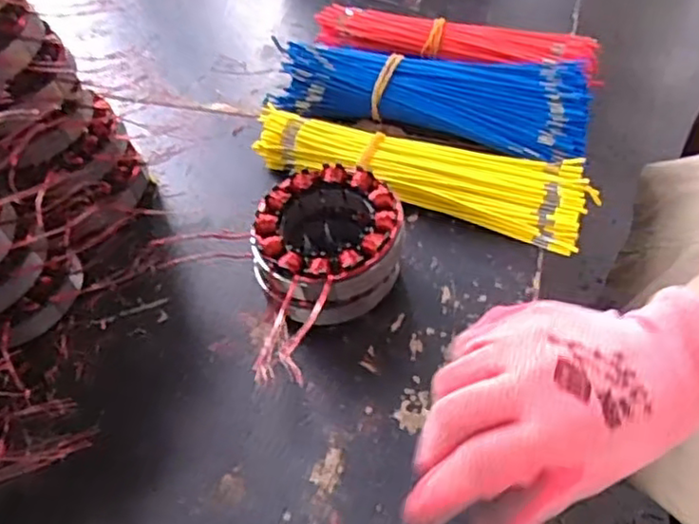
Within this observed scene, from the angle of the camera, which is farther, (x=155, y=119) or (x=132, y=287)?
(x=155, y=119)

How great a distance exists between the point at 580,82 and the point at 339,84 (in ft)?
0.600

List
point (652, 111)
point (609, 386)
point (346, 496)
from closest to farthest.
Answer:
point (609, 386), point (346, 496), point (652, 111)

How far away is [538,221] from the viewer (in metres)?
0.429

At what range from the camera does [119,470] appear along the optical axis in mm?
368

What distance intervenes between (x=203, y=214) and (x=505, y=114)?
0.234 m

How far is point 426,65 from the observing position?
0.511 meters

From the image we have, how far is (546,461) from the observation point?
0.797 feet

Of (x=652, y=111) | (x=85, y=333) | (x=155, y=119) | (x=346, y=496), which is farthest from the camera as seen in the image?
(x=652, y=111)

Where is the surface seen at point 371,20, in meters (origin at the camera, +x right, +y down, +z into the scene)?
(0.020, -0.213, 0.581)

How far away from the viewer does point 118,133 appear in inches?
18.32

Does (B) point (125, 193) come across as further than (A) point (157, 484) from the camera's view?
Yes

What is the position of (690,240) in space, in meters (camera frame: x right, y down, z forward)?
(0.263, -0.016, 0.492)

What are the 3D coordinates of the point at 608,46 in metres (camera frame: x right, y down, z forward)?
(0.588, -0.489, 1.462)

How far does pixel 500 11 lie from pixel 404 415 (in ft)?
1.476

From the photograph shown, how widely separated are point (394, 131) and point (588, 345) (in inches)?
11.65

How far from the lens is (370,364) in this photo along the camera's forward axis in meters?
0.389

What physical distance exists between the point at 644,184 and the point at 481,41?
20.6cm

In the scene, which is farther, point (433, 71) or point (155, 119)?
point (155, 119)

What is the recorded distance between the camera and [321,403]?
37.6 cm

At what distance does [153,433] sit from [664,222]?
0.437 meters

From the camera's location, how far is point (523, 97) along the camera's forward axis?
0.483 m

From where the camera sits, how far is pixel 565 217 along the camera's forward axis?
0.424 meters
